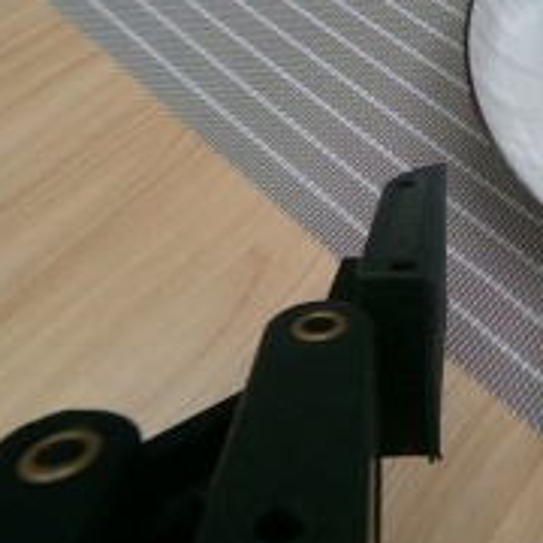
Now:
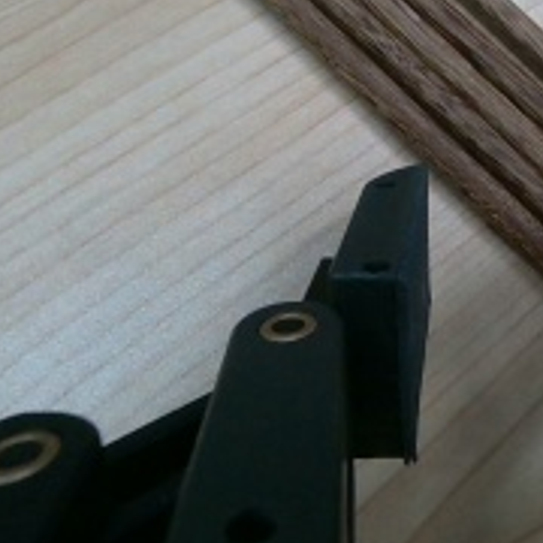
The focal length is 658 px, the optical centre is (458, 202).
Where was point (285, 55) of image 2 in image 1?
out of view
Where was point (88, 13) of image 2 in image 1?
out of view
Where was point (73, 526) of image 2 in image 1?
on the gripper
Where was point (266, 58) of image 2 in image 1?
out of view
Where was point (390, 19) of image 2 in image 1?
out of view
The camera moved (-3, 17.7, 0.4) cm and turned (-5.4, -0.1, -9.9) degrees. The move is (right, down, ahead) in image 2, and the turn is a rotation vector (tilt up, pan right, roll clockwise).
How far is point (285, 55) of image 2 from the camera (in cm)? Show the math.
Same point in image 1: out of view, so can't triangulate
Depth ≈ 13.3 cm
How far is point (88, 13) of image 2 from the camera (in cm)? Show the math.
Same point in image 1: out of view, so can't triangulate
Depth ≈ 13.4 cm
